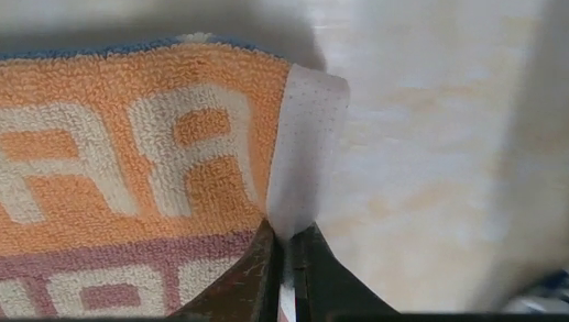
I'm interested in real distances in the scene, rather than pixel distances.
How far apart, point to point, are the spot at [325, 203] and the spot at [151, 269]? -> Best guess: 60 millimeters.
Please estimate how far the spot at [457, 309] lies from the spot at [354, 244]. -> 66 millimeters or so.
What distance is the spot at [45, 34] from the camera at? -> Close to 119 millimeters.
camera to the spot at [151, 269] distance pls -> Estimated at 153 millimeters.
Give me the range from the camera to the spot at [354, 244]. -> The camera is 172 millimeters from the spot at [354, 244].
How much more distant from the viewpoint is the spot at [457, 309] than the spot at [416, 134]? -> The gap is 51 millimeters.
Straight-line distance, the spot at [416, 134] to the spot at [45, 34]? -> That's roughly 108 millimeters.
